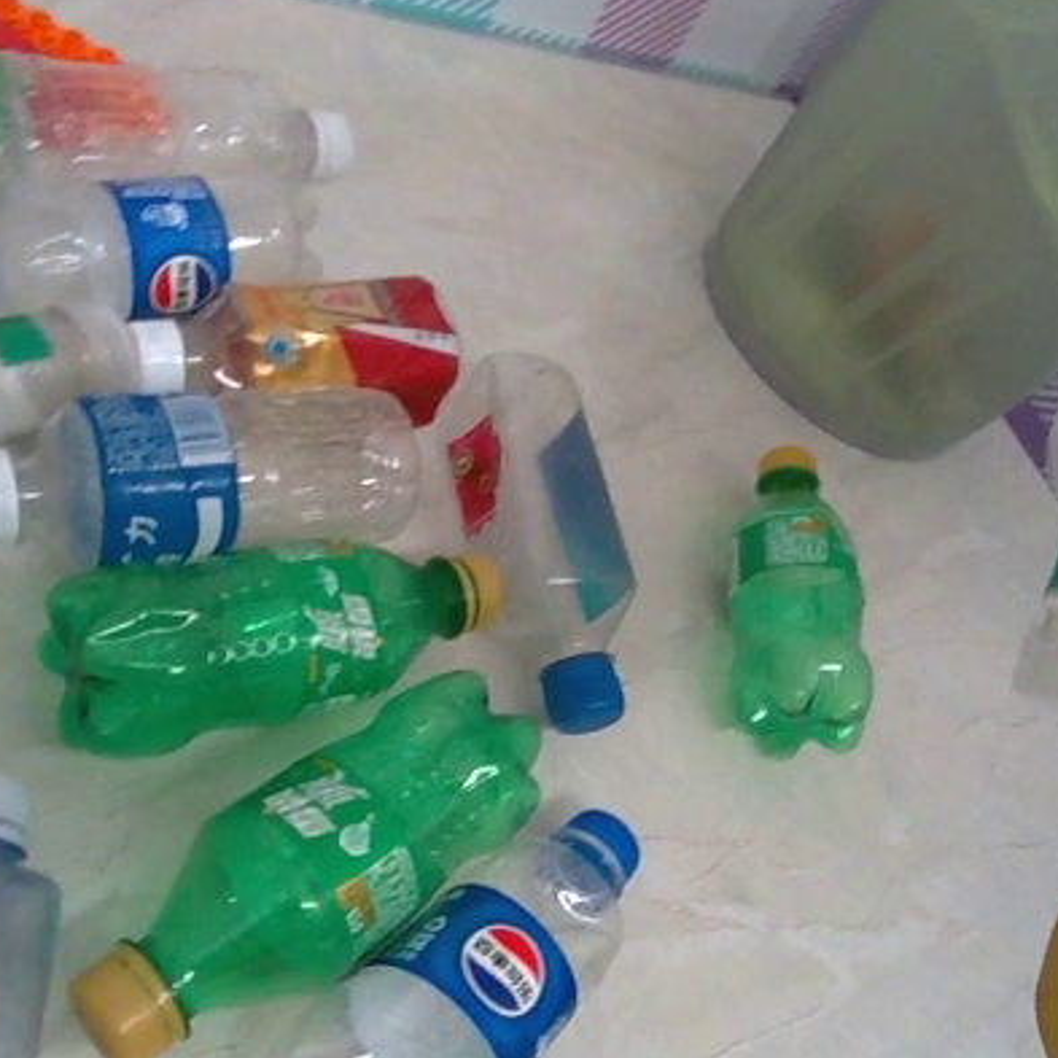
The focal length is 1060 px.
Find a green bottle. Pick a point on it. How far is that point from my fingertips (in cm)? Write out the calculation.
Where the fingertips would meet: pixel (510, 968), depth ≈ 9.3 cm
Green bottle: pixel (316, 862), depth ≈ 29.6 cm
Forward = object depth − fingertip depth = 29.6 − 9.3 = 20.3 cm
Right of the fingertips ≈ -5.3 cm
Down from the fingertips ≈ 4.7 cm
Total distance = √(forward² + right² + down²) = √(20.3² + (-5.3)² + 4.7²) = 21.5 cm
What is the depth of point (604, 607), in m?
0.415
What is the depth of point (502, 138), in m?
0.648
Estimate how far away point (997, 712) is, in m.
0.569
